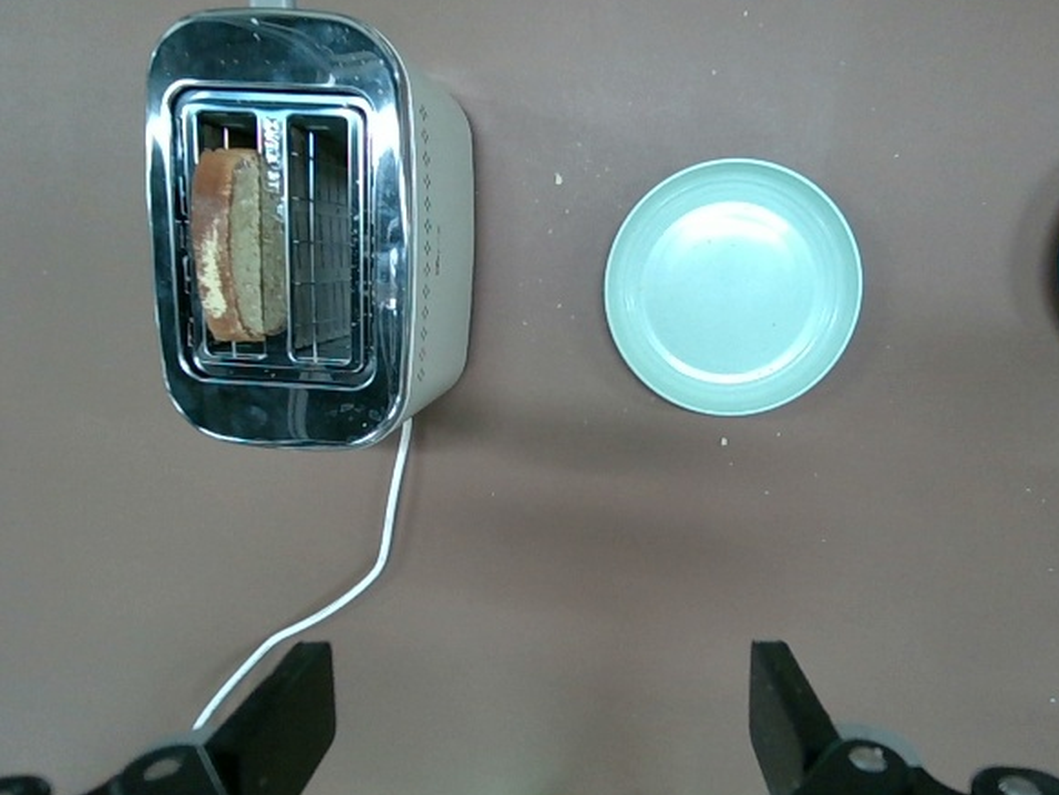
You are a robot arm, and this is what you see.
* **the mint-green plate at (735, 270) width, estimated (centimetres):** 19.8
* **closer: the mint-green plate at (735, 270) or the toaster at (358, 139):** toaster
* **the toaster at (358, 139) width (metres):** 0.212
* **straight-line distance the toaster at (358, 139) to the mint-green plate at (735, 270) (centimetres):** 30.3
